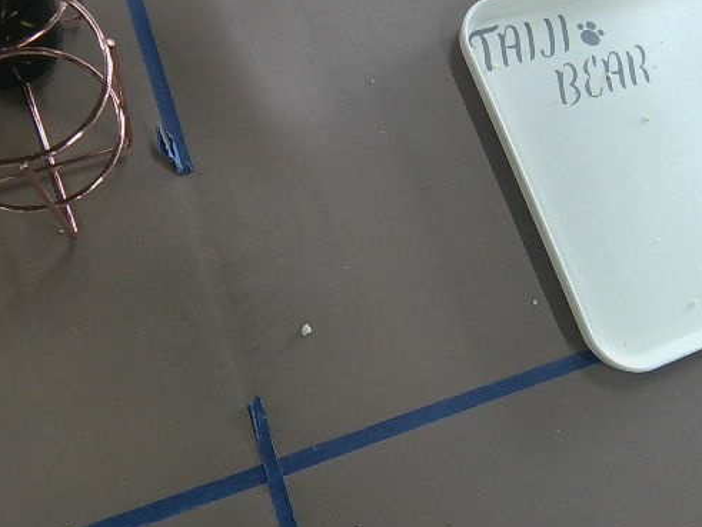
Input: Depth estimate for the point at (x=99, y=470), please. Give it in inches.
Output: 13.4in.
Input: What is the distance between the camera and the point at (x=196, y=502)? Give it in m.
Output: 0.349m.
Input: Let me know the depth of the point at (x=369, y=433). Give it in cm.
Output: 38.1cm.
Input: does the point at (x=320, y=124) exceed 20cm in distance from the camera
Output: Yes.
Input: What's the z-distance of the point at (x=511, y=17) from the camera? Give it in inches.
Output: 18.6in.
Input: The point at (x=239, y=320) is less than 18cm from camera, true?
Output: No.
